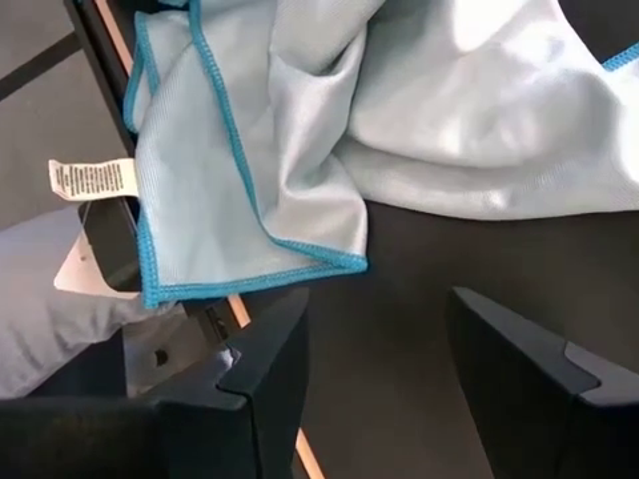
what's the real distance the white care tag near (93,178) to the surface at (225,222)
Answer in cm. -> 6.2 cm.
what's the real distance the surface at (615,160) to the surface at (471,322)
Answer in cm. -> 11.6 cm.
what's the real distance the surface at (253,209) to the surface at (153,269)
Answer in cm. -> 6.1 cm.
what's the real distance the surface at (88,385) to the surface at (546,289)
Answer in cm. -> 66.9 cm.
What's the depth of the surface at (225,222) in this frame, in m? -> 0.227 m.
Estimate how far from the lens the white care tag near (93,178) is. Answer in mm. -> 198 mm.
